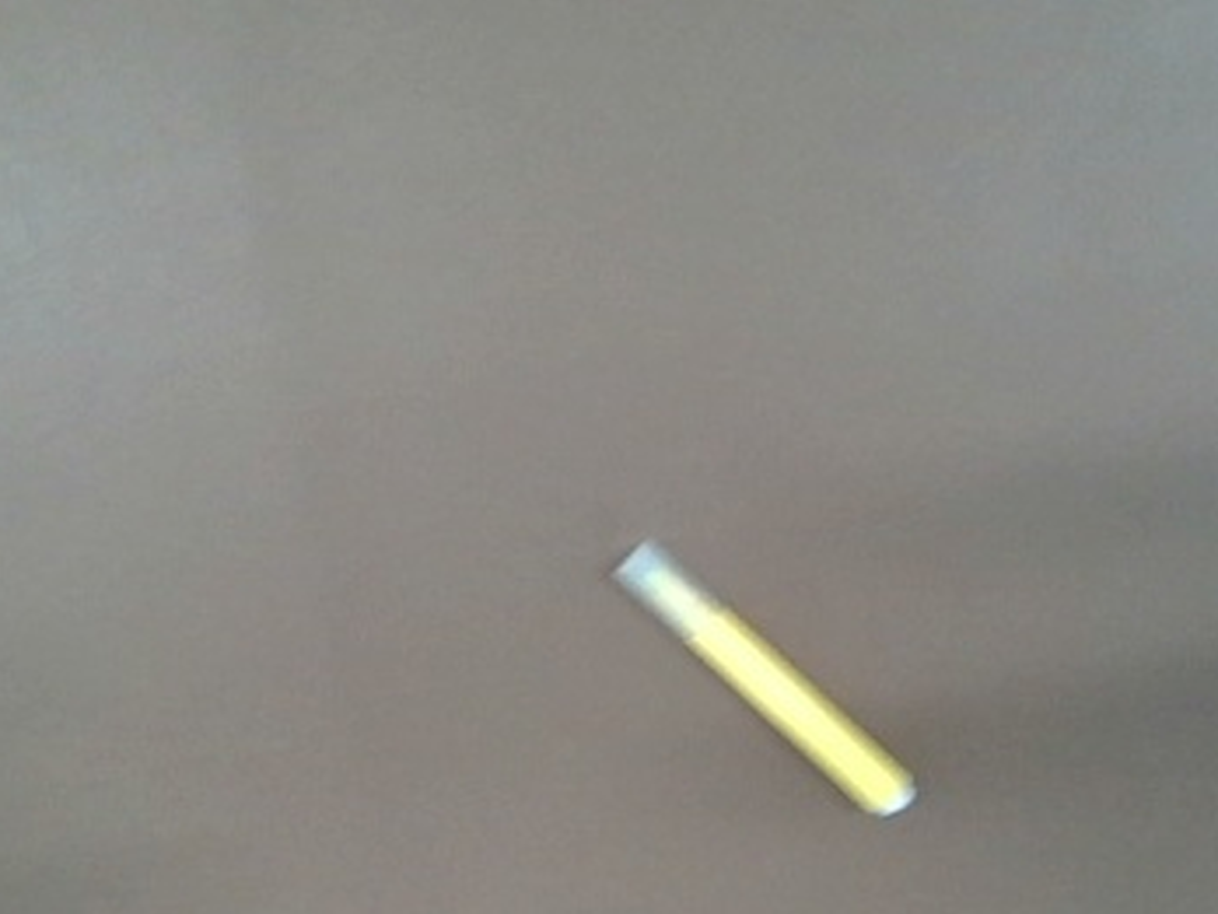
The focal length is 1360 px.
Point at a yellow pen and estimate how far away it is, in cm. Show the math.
Position in the image: (750, 667)
Opposite edges: (632, 555), (903, 808)
Size in the image = √((903 - 632)² + (808 - 555)²) = 371 px
Physical size ≈ 13.3 cm
Depth = focal length × physical size / size in the image = 1360 × 13.3 / 371 = 48.8 cm
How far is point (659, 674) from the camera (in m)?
0.482
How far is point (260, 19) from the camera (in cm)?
43.1
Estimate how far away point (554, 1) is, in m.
0.427
